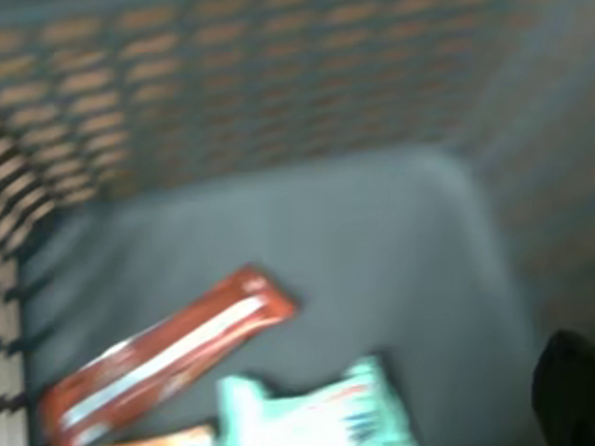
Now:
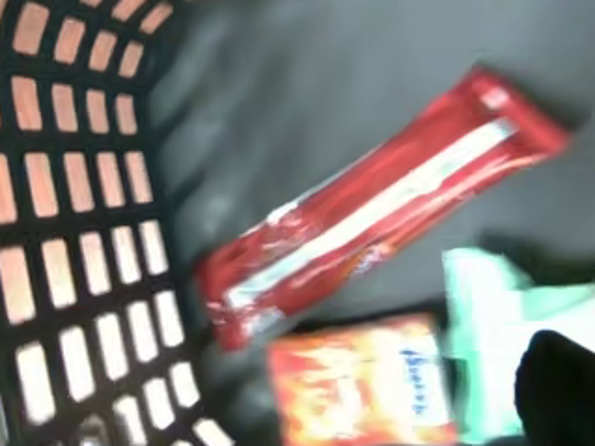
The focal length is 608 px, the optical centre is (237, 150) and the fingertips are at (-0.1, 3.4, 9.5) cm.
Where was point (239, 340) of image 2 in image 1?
out of view
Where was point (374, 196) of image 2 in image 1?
[179, 339]
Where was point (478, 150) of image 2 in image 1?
[244, 313]
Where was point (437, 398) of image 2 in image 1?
out of view
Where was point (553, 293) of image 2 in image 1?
[284, 402]
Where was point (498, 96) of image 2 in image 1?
[258, 281]
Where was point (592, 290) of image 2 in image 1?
[304, 398]
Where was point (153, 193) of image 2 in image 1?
[20, 332]
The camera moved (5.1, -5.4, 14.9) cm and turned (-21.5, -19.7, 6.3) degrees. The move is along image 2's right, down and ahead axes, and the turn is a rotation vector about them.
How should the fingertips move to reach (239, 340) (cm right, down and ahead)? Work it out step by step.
In image 1: out of view, so can't triangulate
Depth: about 28.5 cm
Right of the camera = (x - centre x) * depth / focal length = (239 - 237) * 28.5 / 608 = 0.1 cm
Down from the camera = (y - centre y) * depth / focal length = (340 - 150) * 28.5 / 608 = 8.9 cm
From the fingertips = (right, down, depth) - fingertips = (0.1, 8.9, 28.5) - (-0.1, 3.4, 9.5) = (0.2, 5.5, 19.0) cm
Is that point where the fingertips would close? no
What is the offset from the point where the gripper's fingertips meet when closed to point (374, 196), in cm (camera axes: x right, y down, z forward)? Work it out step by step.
In image 1: (179, 339)
Lens distortion: small
With the camera's turn undone = (179, 339) rotated by (21.5, 19.7, -6.3) degrees = (400, 99)
Shift in y = 99 - 196 = -97 px
Pixels from centre = 99 - 150 = -51 px
Depth = (focal length * move down - pixels from centre * move ahead) / shift = (608 * (-5.4) - (-51) * 14.9) / (-97) = (-3283.2 - (-759.9)) / (-97) = -2523.3 / (-97) = 26.0 cm
Right of the camera = (x - centre x) * depth / focal length = (374 - 237) * 26.0 / 608 = 5.9 cm
Down from the camera = (y - centre y) * depth / focal length = (196 - 150) * 26.0 / 608 = 2.0 cm
From the fingertips = (right, down, depth) - fingertips = (5.9, 2.0, 26.0) - (-0.1, 3.4, 9.5) = (6.0, -1.4, 16.5) cm
Is that point where the fingertips would close? no
